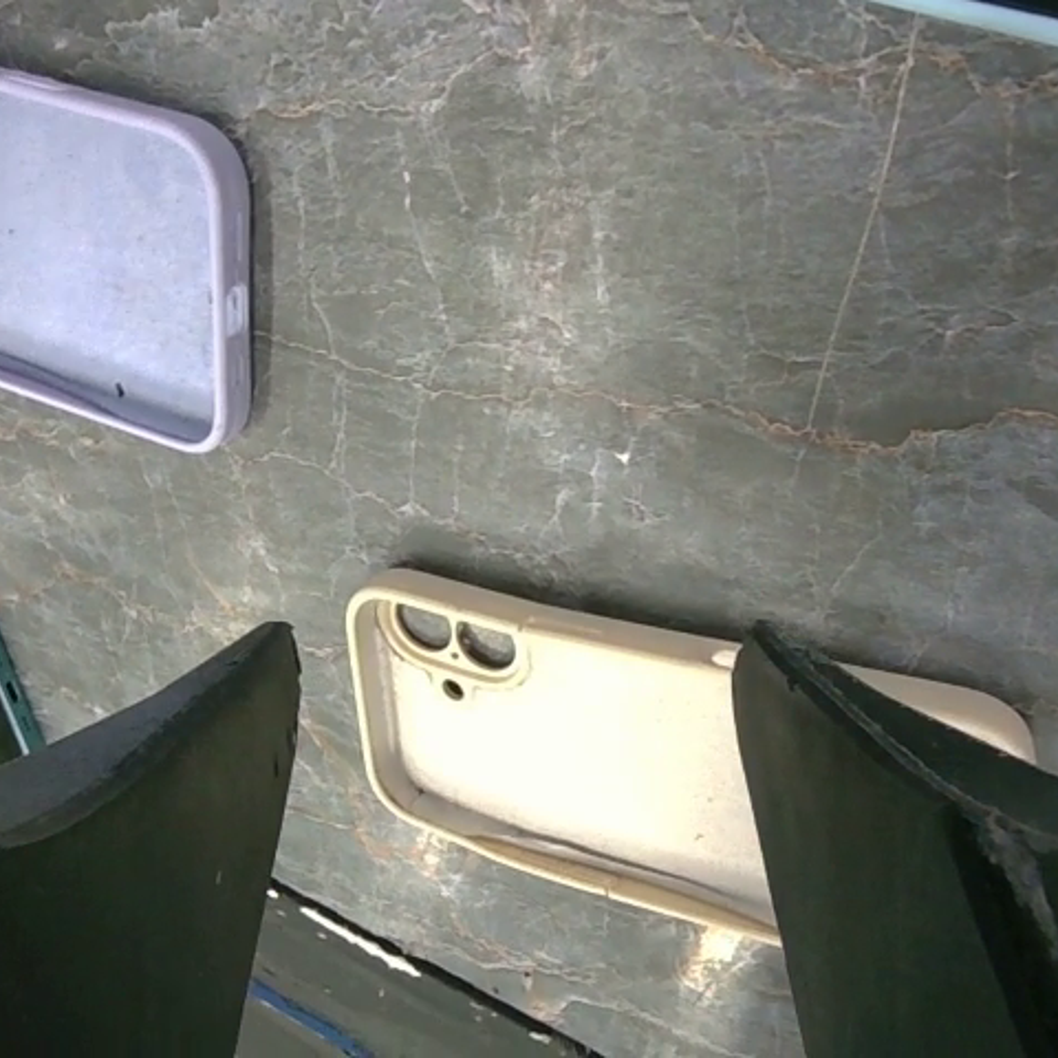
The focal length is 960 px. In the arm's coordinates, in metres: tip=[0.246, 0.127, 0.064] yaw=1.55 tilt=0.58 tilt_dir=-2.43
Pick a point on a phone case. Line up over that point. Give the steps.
Phone case: pixel (554, 754)
Going straight down, the gripper lands at: (631, 496)
Error right in the picture ≈ -0.016 m
Error up in the picture ≈ -0.071 m
Picture right, in the arm's axes = (cos(yaw), sin(yaw)) = (cos(1.55), sin(1.55)) = (0.021, 1.000)
Picture up, in the arm's axes = (-sin(yaw), cos(yaw)) = (-1.000, 0.021)
Move = error right × picture right + error up × picture up = -0.016 × (0.021, 1.000) + (-0.071) × (-1.000, 0.021) = (0.071, -0.017) m
Target = tip + move = (0.246, 0.127) + (0.071, -0.017) = (0.317, 0.110) m
Length of the move = √(0.071² + (-0.017)²) = 0.073 m
Already lined up (within 0.02 m)? 0.073 ≥ 0.02, so no
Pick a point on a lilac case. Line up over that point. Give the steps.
Lilac case: pixel (7, 230)
Going straight down, the gripper lands at: (631, 496)
Error right in the picture ≈ -0.160 m
Error up in the picture ≈ 0.044 m
Picture right, in the arm's axes = (cos(yaw), sin(yaw)) = (cos(1.55), sin(1.55)) = (0.021, 1.000)
Picture up, in the arm's axes = (-sin(yaw), cos(yaw)) = (-1.000, 0.021)
Move = error right × picture right + error up × picture up = -0.160 × (0.021, 1.000) + 0.044 × (-1.000, 0.021) = (-0.047, -0.159) m
Target = tip + move = (0.246, 0.127) + (-0.047, -0.159) = (0.199, -0.032) m
Length of the move = √((-0.047)² + (-0.159)²) = 0.166 m
Already lined up (within 0.02 m)? 0.166 ≥ 0.02, so no
